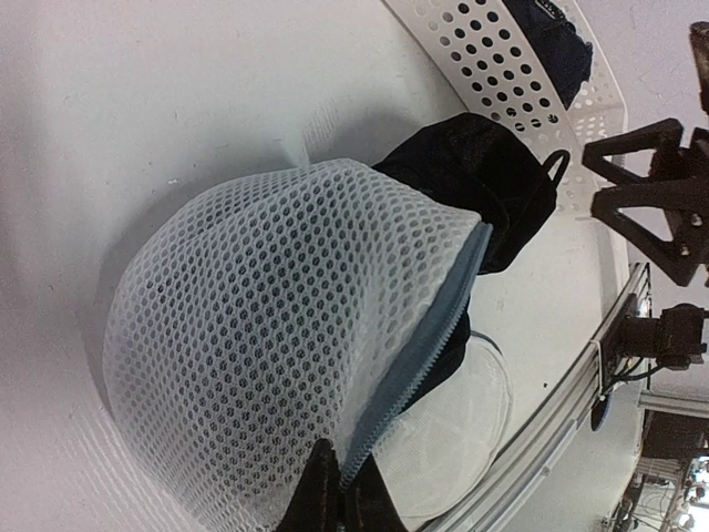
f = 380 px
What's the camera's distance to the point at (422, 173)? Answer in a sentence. The distance from the camera to the point at (422, 173) is 7.6 in.
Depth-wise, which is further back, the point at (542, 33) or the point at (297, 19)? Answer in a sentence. Between the point at (542, 33) and the point at (297, 19), the object deeper in the scene is the point at (542, 33).
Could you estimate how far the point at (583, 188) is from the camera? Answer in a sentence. Seen from the camera, the point at (583, 188) lies at a depth of 10.9 in.
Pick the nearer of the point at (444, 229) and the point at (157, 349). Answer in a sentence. Of the two, the point at (444, 229) and the point at (157, 349), the one nearest the camera is the point at (444, 229).
